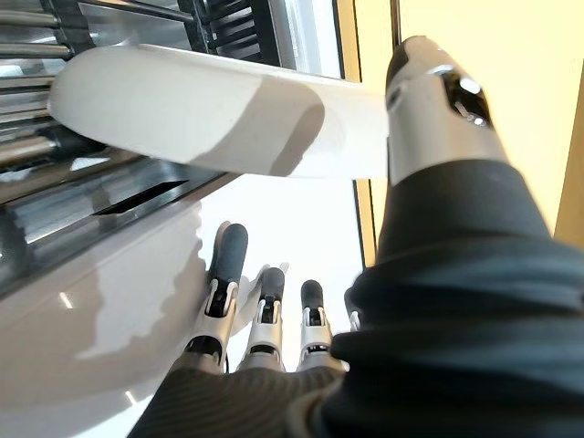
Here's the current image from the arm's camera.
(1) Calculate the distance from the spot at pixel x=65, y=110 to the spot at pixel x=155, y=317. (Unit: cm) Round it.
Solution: 8 cm
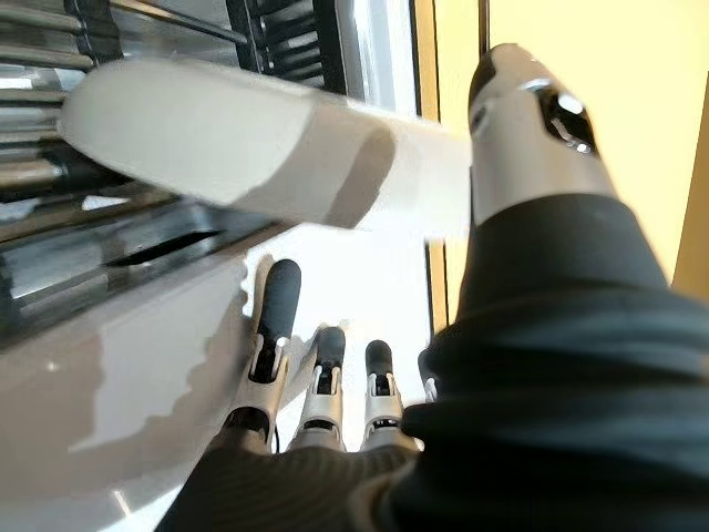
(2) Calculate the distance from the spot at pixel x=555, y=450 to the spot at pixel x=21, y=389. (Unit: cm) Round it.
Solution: 9 cm
